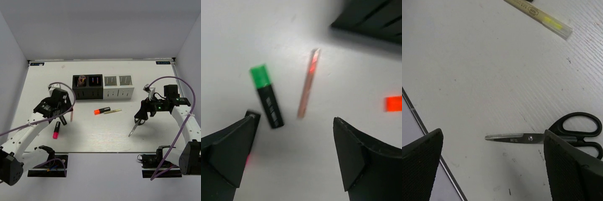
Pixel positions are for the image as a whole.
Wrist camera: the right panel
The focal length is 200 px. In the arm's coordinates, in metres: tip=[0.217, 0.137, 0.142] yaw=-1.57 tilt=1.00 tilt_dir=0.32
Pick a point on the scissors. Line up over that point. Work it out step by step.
Scissors: at (563, 134)
Where the gripper would land: (540, 128)
Error right in the picture ≈ 0.031 m
Error up in the picture ≈ -0.006 m
Picture right, in the arm's axes = (cos(yaw), sin(yaw)) = (cos(-1.57), sin(-1.57)) = (0.001, -1.000)
Picture up, in the arm's axes = (-sin(yaw), cos(yaw)) = (1.000, 0.001)
Move = error right × picture right + error up × picture up = 0.031 × (0.001, -1.000) + (-0.006) × (1.000, 0.001) = (-0.006, -0.031) m
Target = tip + move = (0.217, 0.137) + (-0.006, -0.031) = (0.211, 0.106) m
Length of the move = √((-0.006)² + (-0.031)²) = 0.032 m
Lined up before the move (within 0.02 m)? 0.032 ≥ 0.02, so no
